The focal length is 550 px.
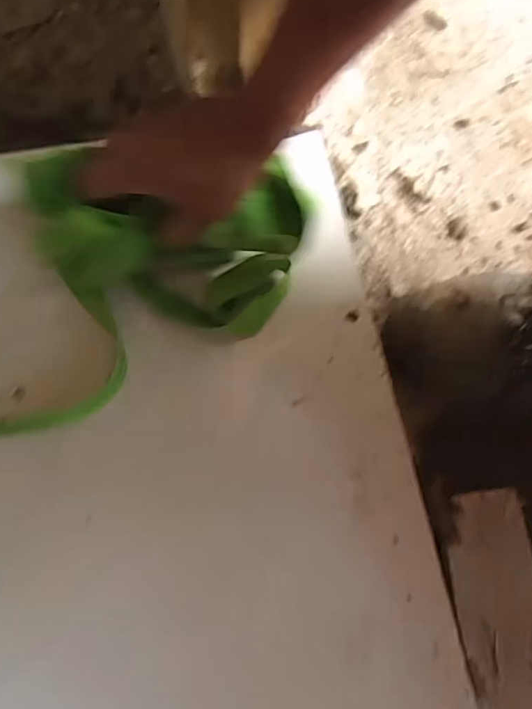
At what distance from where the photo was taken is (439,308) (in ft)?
1.44

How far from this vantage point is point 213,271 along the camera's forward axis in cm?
43.1

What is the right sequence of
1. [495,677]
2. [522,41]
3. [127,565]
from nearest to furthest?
[127,565] < [495,677] < [522,41]

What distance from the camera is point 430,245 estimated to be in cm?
52.2

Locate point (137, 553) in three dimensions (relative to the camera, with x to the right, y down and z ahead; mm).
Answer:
(-88, 135, 373)

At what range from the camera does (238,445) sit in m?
0.40

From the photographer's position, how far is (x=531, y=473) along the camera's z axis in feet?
1.59

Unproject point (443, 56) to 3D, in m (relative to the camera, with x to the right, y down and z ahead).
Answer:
(0.194, -0.327, 0.595)

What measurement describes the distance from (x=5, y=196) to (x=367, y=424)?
0.34m

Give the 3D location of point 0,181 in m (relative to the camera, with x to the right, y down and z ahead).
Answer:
(-0.219, -0.143, 0.444)

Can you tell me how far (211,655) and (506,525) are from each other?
245mm

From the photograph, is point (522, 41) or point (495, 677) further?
point (522, 41)

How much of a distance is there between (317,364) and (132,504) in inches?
6.70

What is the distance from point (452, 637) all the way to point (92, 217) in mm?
371

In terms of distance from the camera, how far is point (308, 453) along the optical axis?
406 millimetres

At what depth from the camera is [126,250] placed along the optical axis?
0.38 m

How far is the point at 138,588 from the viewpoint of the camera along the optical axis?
368 millimetres

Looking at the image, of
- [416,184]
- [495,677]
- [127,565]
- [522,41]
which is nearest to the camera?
[127,565]

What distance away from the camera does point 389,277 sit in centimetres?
50.7

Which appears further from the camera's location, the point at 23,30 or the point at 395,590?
the point at 23,30

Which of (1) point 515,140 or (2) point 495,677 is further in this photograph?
(1) point 515,140

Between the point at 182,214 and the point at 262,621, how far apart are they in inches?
11.08

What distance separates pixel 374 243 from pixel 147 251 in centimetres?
23.1
